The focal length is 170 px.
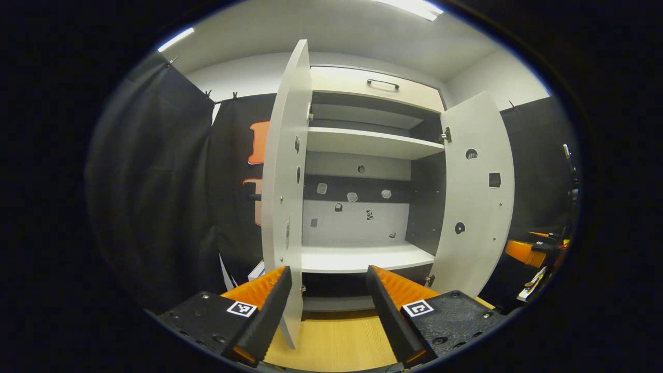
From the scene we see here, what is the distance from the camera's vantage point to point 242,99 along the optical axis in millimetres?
659

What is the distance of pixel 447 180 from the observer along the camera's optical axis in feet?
1.08

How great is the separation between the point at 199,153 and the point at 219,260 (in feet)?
2.22

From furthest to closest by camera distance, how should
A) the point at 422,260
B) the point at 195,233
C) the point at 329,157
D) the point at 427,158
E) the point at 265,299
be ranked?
the point at 195,233
the point at 329,157
the point at 427,158
the point at 422,260
the point at 265,299

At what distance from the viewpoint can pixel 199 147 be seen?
2.196 ft

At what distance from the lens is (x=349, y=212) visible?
516 millimetres

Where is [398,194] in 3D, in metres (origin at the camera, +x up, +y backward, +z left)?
(-0.017, -0.522, -0.226)

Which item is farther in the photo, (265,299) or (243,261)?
(243,261)

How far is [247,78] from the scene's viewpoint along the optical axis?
0.72 meters

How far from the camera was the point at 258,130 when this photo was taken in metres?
0.67

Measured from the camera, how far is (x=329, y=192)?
0.51 meters

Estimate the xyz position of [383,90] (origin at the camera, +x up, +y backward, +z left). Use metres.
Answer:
(0.285, -0.337, -0.135)

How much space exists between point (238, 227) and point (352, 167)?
620mm

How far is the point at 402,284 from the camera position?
8.7cm

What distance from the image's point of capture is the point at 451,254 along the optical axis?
279 mm

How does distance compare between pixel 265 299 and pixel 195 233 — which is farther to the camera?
pixel 195 233

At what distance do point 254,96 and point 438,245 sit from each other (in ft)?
3.38

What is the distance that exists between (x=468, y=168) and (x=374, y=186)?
0.30 metres

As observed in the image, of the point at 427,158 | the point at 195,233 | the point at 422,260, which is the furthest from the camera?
the point at 195,233

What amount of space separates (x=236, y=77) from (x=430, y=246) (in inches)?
54.82

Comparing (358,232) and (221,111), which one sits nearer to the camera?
(358,232)

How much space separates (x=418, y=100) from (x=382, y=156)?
23.5cm

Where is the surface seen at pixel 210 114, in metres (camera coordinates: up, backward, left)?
(0.499, -0.678, 0.702)
